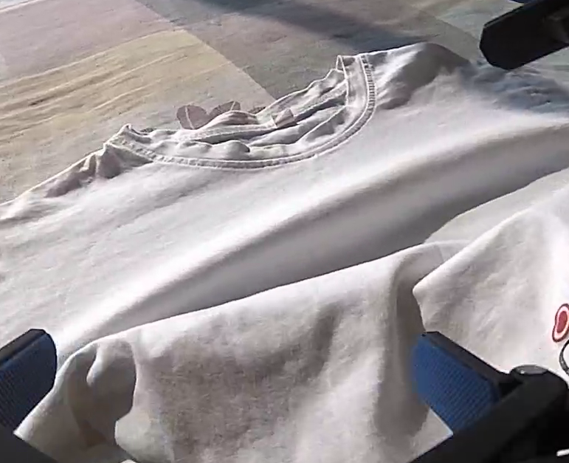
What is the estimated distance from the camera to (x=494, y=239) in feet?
0.76

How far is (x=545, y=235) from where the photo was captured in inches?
8.64

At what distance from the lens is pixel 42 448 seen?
179 mm

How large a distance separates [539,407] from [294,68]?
0.39 meters

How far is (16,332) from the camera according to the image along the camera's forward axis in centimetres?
23.5

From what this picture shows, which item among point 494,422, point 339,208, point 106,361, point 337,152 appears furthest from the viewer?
point 337,152

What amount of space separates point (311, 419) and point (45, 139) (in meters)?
0.29

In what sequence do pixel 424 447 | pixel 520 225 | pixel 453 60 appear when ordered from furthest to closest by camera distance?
pixel 453 60 > pixel 520 225 > pixel 424 447

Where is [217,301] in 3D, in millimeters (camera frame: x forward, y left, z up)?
(247, 30, -32)

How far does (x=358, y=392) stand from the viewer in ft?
0.63

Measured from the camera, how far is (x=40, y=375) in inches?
4.77

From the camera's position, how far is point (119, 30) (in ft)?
1.70

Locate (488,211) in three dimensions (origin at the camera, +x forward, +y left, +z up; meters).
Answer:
(0.300, -0.117, 0.010)

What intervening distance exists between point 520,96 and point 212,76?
0.25 m

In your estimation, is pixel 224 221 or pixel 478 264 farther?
pixel 224 221

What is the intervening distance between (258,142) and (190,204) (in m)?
0.07

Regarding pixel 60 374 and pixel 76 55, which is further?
pixel 76 55

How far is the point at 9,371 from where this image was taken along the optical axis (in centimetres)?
10.6

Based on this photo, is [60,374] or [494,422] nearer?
[494,422]

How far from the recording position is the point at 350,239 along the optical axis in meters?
0.28

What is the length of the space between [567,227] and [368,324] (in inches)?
3.88

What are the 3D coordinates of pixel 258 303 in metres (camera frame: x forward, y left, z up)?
(0.217, 0.010, -0.028)

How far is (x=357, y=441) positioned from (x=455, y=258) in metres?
0.09
